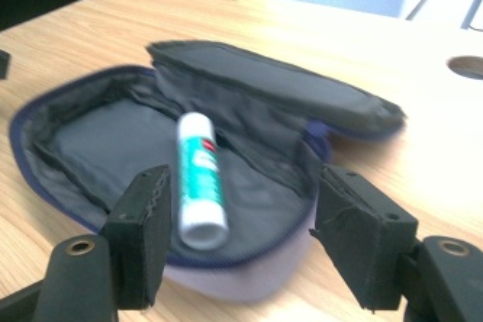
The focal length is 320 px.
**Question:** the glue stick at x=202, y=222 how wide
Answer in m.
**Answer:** 0.023 m.

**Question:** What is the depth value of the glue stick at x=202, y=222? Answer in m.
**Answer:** 0.164 m.

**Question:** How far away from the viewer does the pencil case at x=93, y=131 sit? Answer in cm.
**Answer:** 25.7 cm.

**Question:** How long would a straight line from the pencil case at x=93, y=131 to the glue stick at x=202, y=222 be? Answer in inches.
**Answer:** 5.7 in.

